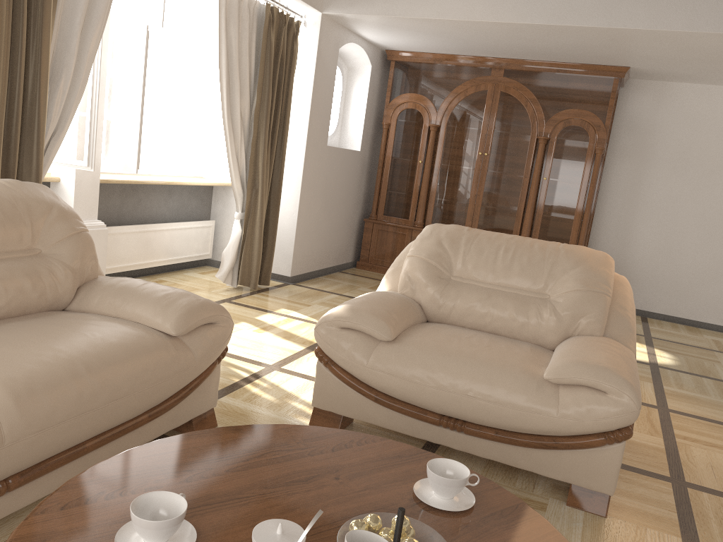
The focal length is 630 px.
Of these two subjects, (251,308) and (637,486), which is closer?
(637,486)

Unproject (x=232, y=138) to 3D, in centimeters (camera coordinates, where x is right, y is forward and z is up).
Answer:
(-96, 465, 98)

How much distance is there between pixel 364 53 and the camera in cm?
616

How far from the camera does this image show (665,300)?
6264 mm

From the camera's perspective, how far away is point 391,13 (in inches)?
195

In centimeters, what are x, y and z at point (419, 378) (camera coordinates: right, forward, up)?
(23, 248, -43)

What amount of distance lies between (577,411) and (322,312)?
2685 mm

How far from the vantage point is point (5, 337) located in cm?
192

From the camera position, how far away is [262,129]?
15.8 feet

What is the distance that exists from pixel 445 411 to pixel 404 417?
7.6 inches

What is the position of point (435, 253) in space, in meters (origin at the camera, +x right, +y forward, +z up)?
(0.36, 3.05, 0.08)

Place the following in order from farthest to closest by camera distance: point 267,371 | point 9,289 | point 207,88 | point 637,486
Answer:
point 207,88 → point 267,371 → point 637,486 → point 9,289

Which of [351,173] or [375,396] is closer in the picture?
[375,396]

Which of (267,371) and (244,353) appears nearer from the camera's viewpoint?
(267,371)

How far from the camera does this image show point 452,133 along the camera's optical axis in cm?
632

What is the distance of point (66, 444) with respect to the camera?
1.80 metres

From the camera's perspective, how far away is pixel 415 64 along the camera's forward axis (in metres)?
6.39

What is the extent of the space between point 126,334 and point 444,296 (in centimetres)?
145

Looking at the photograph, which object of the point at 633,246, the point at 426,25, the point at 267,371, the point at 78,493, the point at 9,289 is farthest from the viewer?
the point at 633,246

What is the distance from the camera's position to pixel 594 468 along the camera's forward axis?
7.56ft

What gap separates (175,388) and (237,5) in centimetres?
313

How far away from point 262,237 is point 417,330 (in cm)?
254

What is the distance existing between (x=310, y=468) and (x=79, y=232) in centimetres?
149
